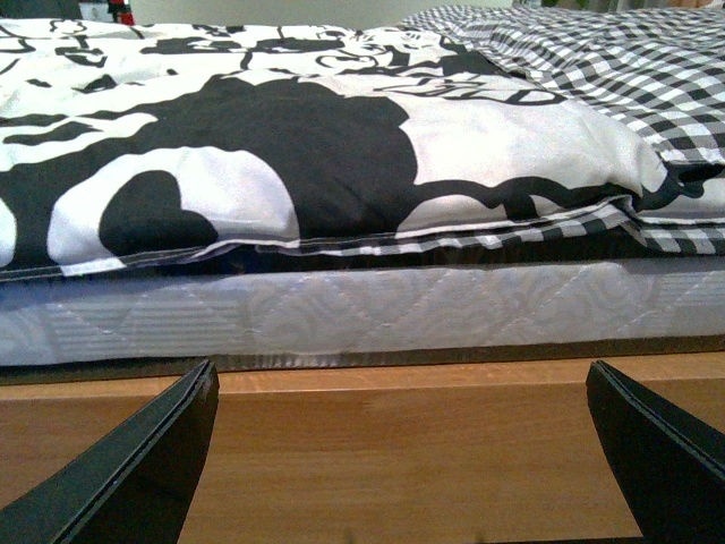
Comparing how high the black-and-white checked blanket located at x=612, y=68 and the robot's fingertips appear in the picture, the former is higher.
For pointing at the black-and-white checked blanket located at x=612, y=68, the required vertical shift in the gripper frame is up.
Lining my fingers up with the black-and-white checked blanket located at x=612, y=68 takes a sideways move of 21 cm right.
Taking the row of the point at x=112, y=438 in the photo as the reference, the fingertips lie above it.
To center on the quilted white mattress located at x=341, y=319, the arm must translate left.
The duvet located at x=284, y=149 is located 16 cm from the end effector's fingertips.
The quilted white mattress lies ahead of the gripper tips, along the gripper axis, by 13 cm.
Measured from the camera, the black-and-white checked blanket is 39 cm away.
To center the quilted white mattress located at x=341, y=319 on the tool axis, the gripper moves 2 cm left and 8 cm down.
